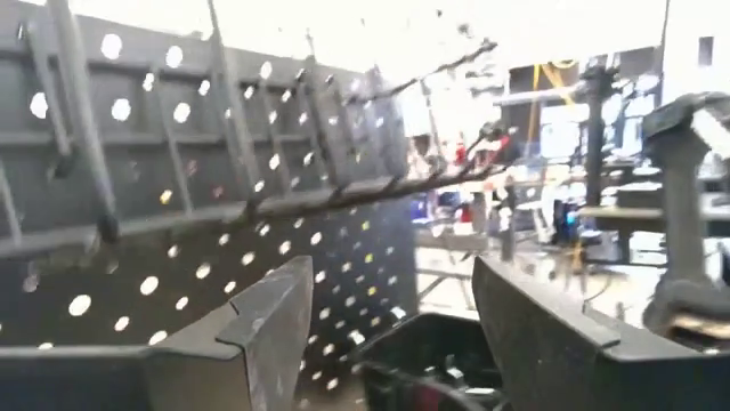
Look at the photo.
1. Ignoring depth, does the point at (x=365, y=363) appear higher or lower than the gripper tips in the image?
lower
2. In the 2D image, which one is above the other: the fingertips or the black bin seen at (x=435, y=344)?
the fingertips
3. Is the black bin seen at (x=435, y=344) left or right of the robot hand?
right
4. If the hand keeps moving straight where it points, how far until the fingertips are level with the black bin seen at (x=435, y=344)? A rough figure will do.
158 mm
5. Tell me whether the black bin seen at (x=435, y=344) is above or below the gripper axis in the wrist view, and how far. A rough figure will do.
158 mm down
